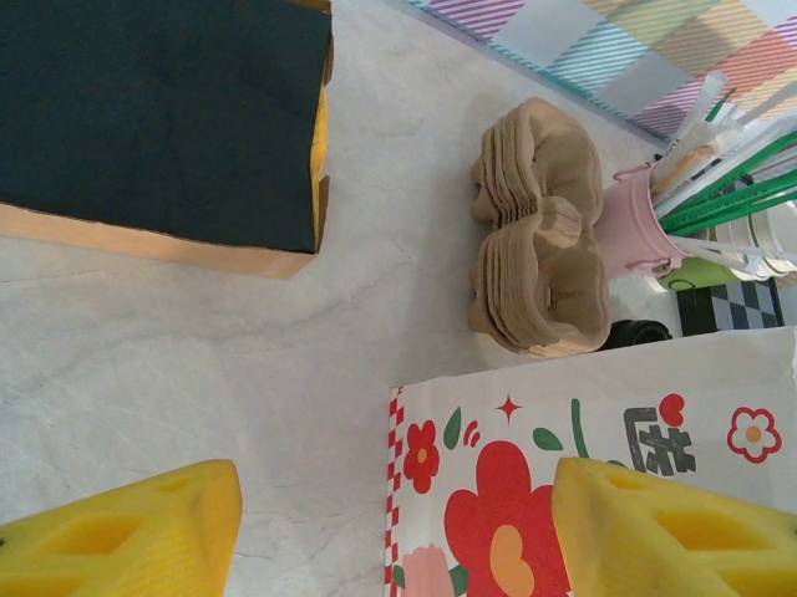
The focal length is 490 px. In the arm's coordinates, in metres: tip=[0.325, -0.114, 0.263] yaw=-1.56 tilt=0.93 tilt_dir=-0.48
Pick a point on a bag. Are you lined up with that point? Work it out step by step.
Bag: pixel (695, 411)
Where the gripper would land if it went straight down: (174, 474)
Offset right in the picture: about 0.133 m
Offset up in the picture: about 0.022 m
Picture right, in the arm's axes = (cos(yaw), sin(yaw)) = (cos(-1.56), sin(-1.56)) = (0.011, -1.000)
Picture up, in the arm's axes = (-sin(yaw), cos(yaw)) = (1.000, 0.011)
Move = offset right * picture right + offset up * picture up = 0.133 * (0.011, -1.000) + 0.022 * (1.000, 0.011) = (0.023, -0.133) m
Target = tip + move = (0.325, -0.114) + (0.023, -0.133) = (0.348, -0.247) m
Distance to move = sqrt(0.023^2 + (-0.133)^2) = 0.135 m
Lined up (within 0.02 m)? 0.135 >= 0.02, so no
